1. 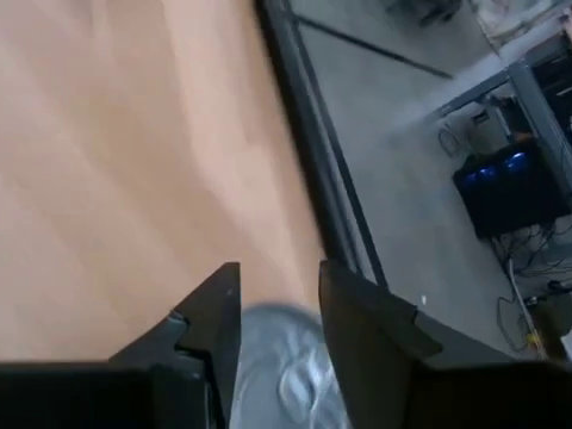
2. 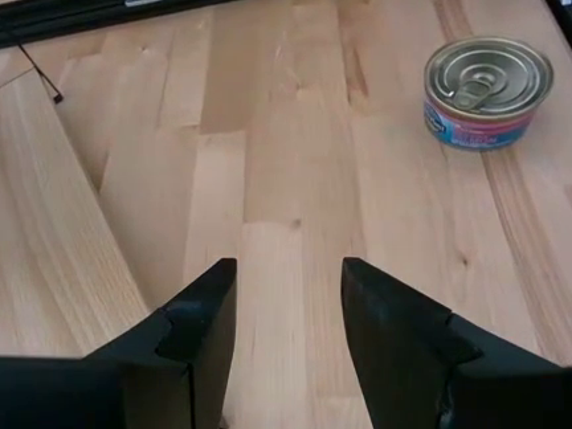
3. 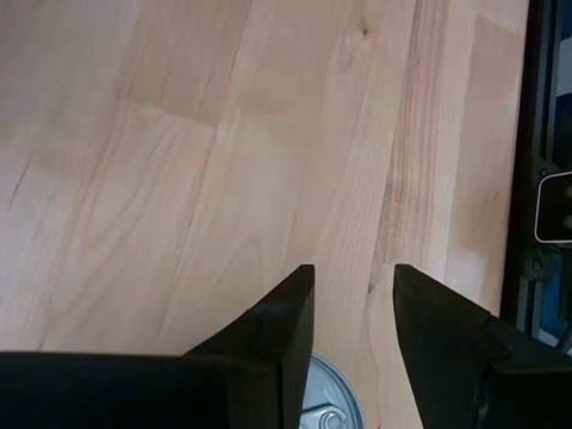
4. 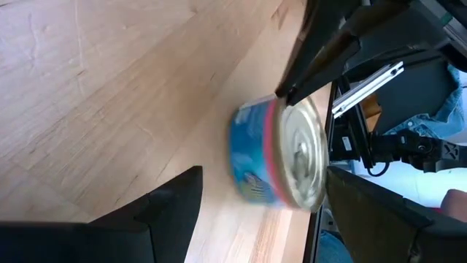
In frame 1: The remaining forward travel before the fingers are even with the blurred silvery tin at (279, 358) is 0.070 meters.
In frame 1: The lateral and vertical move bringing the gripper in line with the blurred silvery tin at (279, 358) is 0.010 meters right and 0.089 meters down.
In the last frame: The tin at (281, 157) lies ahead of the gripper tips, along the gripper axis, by 0.024 meters.
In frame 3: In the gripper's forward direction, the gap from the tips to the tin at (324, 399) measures 0.029 meters.
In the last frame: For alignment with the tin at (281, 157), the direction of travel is right.
